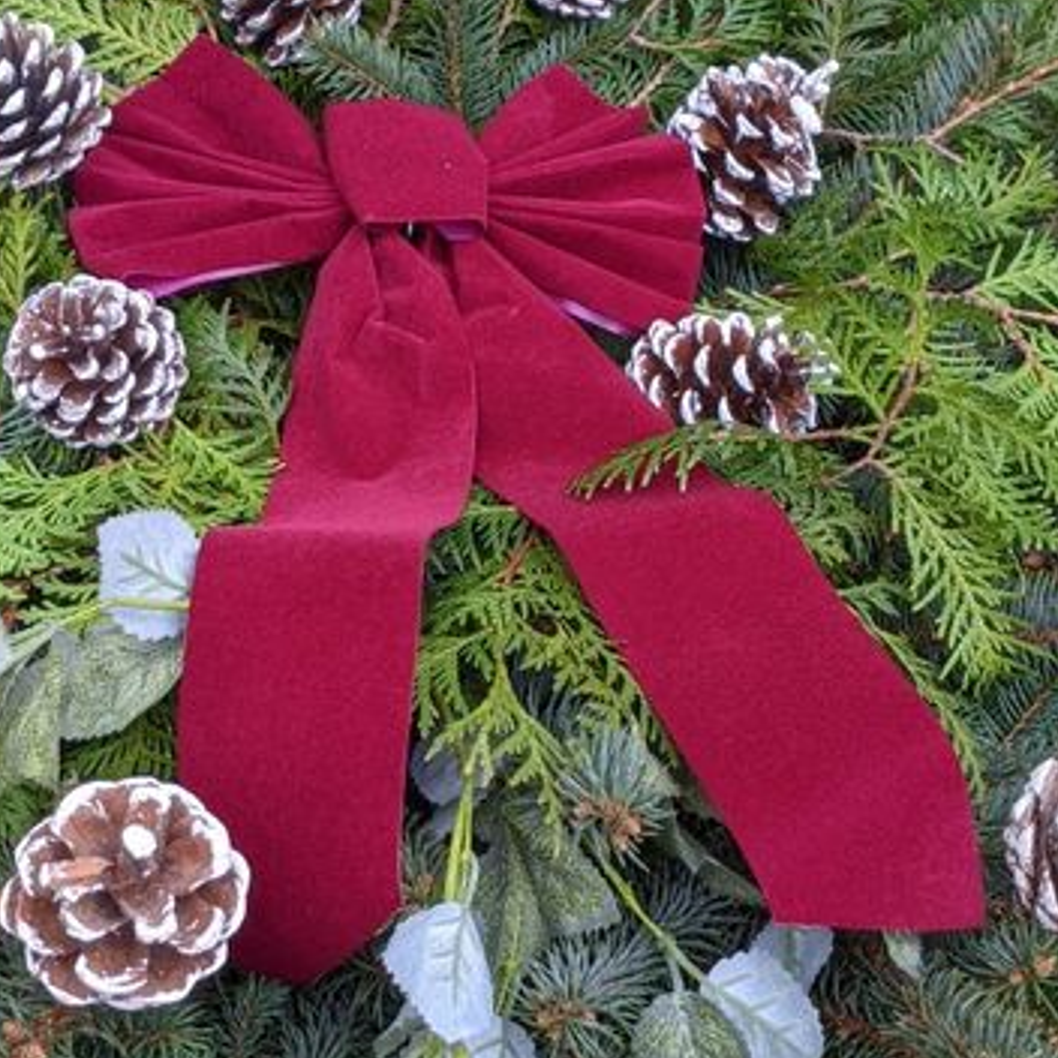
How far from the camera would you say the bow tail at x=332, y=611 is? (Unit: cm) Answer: Its depth is about 85.0 cm.
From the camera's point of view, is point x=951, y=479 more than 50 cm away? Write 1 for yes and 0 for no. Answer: 1
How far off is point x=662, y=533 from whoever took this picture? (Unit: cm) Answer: Around 88.4 cm.
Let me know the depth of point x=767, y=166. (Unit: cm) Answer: Somewhere near 95.4 cm.
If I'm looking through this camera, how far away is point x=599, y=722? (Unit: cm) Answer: It's 88.5 cm away.
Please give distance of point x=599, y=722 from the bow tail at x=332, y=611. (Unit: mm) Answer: I'd say 93 mm.
